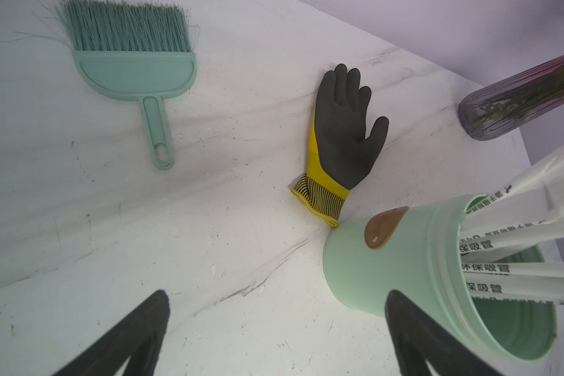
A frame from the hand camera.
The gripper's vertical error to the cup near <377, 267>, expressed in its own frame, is 7 centimeters down.
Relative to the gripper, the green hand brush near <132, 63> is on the left.
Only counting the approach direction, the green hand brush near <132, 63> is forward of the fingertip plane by 21 centimeters.
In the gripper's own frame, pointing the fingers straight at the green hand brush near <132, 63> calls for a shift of 16 centimeters left and 9 centimeters up.
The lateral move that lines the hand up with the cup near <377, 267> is 9 centimeters right.
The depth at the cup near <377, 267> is 20 centimeters.
